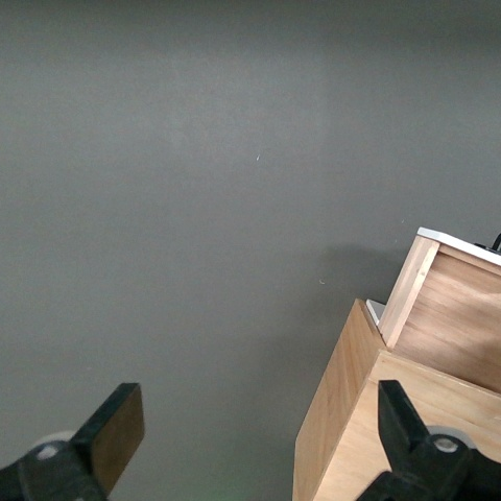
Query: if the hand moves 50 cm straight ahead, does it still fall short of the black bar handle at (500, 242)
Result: No
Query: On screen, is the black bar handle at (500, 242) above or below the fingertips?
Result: Above
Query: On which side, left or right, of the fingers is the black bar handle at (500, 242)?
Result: Right
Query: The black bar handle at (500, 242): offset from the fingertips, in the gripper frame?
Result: 24.1 cm to the right, 5.1 cm up, 27.8 cm forward
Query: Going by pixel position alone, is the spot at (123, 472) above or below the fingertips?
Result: Below
